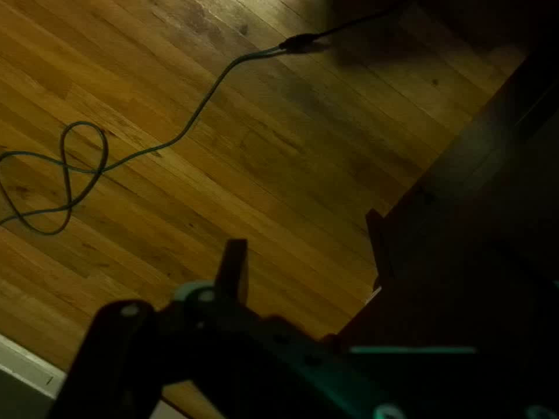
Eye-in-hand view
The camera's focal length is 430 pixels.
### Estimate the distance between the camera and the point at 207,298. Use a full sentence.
Looking through the camera, the point at 207,298 is about 11.4 cm away.

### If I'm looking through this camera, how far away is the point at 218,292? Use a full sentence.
Seen from the camera, the point at 218,292 lies at a depth of 11.8 cm.

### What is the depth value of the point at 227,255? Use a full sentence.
The z-distance from the camera to the point at 227,255 is 13.8 cm.

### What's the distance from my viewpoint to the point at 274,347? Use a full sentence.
From where the picture was taken, the point at 274,347 is about 8.8 cm away.

